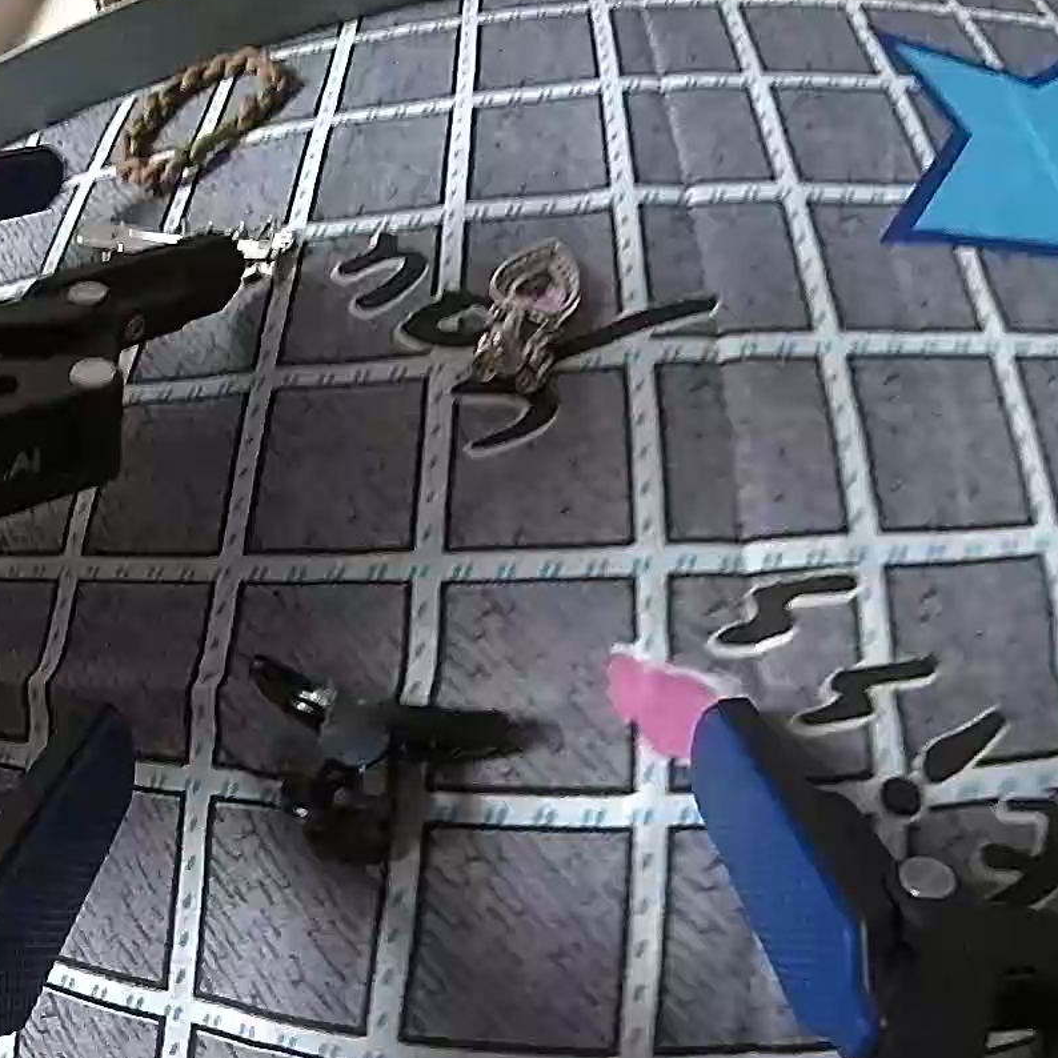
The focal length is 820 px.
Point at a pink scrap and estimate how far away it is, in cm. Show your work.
Position in the image: (654, 700)
Edges: (639, 739), (677, 663)
Span in the image = √((677 − 639)² + (739 − 663)²) = 85 px
Actual span ≈ 1.4 cm
Distance = focal length × actual span / span in the image = 820 × 1.4 / 85 = 13.5 cm
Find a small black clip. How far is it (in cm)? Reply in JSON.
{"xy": [359, 760], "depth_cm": 12.2}
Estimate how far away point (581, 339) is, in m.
0.16
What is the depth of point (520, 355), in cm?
15.4
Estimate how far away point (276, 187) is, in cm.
20.2
